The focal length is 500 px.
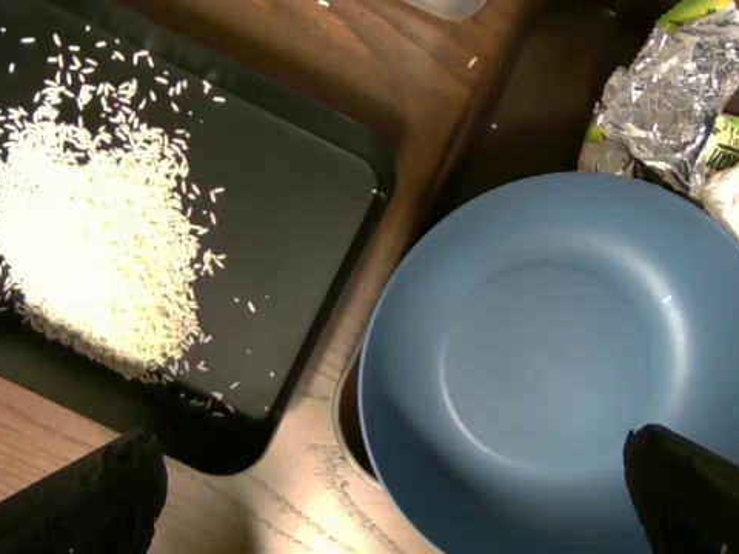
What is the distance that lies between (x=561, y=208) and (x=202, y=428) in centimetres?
22.7

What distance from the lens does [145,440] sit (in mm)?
92

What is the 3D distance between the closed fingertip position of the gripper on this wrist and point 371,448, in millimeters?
145

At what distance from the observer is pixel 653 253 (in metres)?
0.25

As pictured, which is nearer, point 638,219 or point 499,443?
point 638,219

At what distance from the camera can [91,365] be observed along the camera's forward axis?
0.29 meters

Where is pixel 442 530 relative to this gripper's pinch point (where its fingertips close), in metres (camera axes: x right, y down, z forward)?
(0.033, 0.091, 0.148)

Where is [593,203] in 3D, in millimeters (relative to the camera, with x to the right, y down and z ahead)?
(110, -36, 239)

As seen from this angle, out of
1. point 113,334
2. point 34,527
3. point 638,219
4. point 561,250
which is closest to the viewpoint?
point 34,527

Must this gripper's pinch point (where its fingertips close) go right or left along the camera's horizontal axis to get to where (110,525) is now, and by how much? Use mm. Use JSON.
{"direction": "left", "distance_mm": 45}

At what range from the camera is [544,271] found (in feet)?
0.88

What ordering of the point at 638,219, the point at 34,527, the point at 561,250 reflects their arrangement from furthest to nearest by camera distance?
the point at 561,250 → the point at 638,219 → the point at 34,527

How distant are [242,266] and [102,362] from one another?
0.317ft

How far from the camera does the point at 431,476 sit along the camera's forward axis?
26.3 centimetres

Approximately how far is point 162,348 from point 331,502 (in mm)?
131

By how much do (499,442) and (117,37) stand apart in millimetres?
305

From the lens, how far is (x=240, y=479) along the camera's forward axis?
292 millimetres

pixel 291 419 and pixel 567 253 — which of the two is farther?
pixel 291 419

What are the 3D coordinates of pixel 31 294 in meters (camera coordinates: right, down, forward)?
(-0.188, 0.010, 0.286)

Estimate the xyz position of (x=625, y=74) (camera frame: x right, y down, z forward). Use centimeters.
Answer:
(12.3, -9.7, 23.2)

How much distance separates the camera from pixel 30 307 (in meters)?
0.29

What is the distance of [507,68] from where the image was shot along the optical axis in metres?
0.27

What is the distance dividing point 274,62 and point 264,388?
18.0 centimetres

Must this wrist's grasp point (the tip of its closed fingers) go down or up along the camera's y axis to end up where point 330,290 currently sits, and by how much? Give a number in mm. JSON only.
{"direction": "up", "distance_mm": 27}

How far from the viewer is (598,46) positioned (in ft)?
0.87

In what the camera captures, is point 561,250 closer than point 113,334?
Yes

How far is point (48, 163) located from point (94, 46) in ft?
0.22
